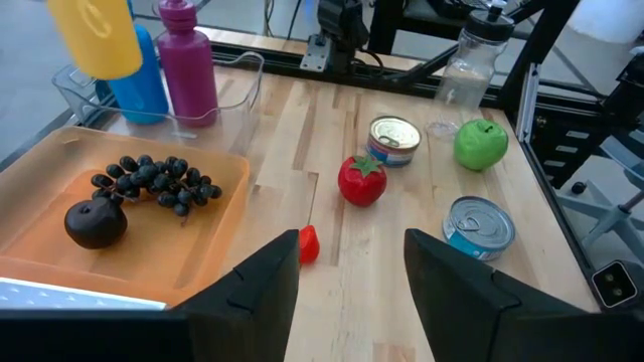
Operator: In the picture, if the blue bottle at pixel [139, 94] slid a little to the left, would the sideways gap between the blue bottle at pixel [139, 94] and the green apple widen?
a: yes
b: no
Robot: a
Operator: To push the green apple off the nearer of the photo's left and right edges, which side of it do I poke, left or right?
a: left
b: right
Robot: a
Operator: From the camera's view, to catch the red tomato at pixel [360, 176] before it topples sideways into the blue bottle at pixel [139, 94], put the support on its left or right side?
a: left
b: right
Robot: a
